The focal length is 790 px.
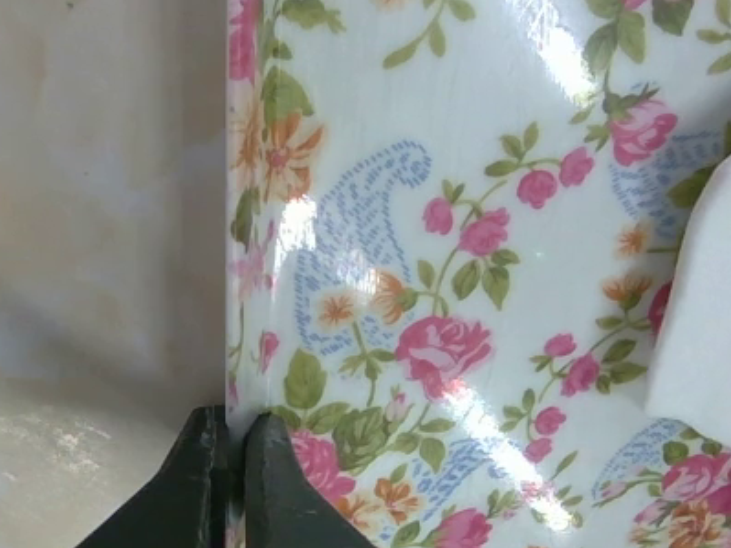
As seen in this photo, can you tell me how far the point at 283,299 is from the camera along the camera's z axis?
0.137 m

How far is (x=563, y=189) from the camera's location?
14.9 cm

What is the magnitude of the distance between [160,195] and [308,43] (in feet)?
0.106

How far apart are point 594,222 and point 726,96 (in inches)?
1.19

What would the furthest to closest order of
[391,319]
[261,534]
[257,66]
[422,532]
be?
[422,532] → [391,319] → [257,66] → [261,534]

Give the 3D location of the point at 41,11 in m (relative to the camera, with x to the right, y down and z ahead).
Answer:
(-0.045, -0.037, 0.107)

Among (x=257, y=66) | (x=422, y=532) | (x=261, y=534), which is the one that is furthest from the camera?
(x=422, y=532)

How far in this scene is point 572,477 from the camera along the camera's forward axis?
0.183 meters

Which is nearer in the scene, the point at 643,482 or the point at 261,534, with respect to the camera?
the point at 261,534

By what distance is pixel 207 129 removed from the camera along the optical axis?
12.2 cm

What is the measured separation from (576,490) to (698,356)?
0.040 metres

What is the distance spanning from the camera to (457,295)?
0.492ft

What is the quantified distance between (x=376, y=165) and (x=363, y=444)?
0.185 feet

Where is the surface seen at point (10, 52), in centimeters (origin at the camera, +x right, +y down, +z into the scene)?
(-5.0, -3.2, 10.7)

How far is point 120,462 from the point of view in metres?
0.141

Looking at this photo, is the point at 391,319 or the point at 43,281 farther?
the point at 391,319

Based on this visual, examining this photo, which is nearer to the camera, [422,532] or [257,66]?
[257,66]

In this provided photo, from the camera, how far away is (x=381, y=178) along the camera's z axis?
0.441 feet

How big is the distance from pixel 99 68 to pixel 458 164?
0.061m

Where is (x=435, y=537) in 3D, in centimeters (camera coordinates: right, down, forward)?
(1.5, 5.8, 17.5)

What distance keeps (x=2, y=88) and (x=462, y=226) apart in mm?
79

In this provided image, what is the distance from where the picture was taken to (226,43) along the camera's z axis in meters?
0.118

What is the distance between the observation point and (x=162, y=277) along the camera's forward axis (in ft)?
0.424
